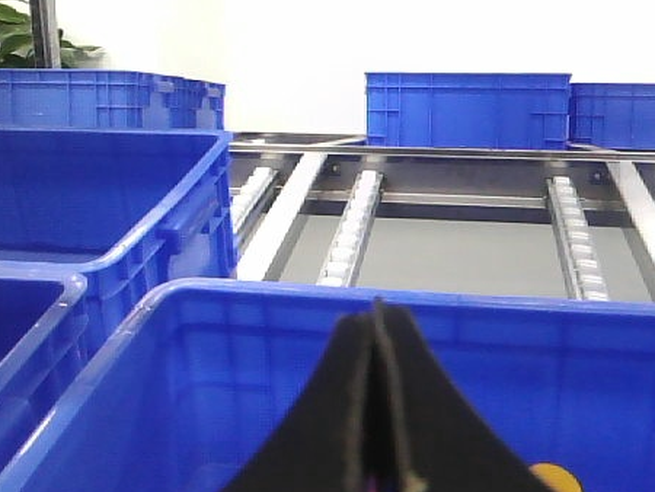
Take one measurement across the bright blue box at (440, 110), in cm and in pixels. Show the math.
Physical span ≈ 41.5 cm
Opposite edges: (367, 109), (566, 112)
Span in pixels = √((566 − 367)² + (112 − 109)²) = 199 px
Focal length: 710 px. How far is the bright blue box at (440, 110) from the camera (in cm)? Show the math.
Distance from the camera = focal length × physical span / span in pixels = 710 × 41.5 / 199 = 148.1 cm
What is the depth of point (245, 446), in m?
0.55
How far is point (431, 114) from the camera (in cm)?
152.3
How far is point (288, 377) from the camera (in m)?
0.52
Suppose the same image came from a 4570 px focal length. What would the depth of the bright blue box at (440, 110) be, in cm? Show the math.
Distance from the camera = focal length × physical span / span in pixels = 4570 × 41.5 / 199 = 953.0 cm
